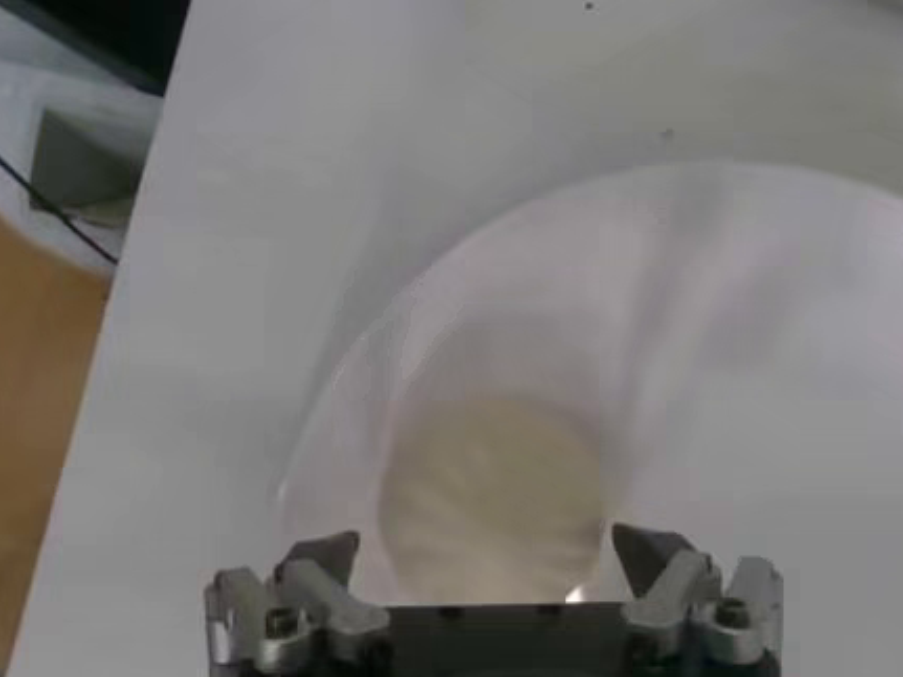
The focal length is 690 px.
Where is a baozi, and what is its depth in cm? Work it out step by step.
Position in the image: (493, 491)
Endpoints: (378, 500), (604, 500)
Span in the image = 604 - 378 = 226 px
Real span: about 8.3 cm
Distance = focal length * real span / span in the image = 690 * 8.3 / 226 = 25.3 cm
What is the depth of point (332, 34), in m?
0.278
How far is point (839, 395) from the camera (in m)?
0.250
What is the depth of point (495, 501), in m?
0.253
